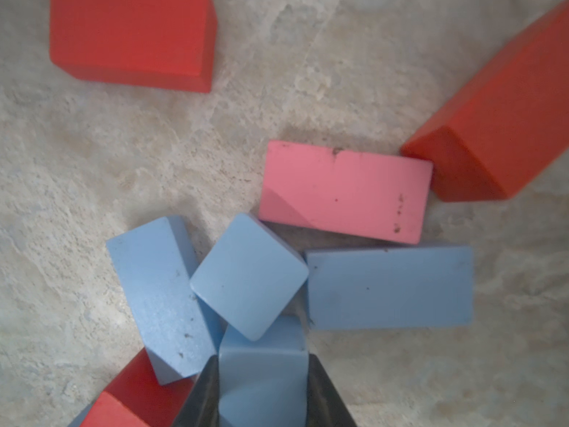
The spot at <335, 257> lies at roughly 0.10 m from the camera.
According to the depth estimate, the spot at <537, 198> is 0.11 m from the camera.
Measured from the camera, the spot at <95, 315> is 0.11 m away.
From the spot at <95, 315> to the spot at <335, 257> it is 0.12 m.
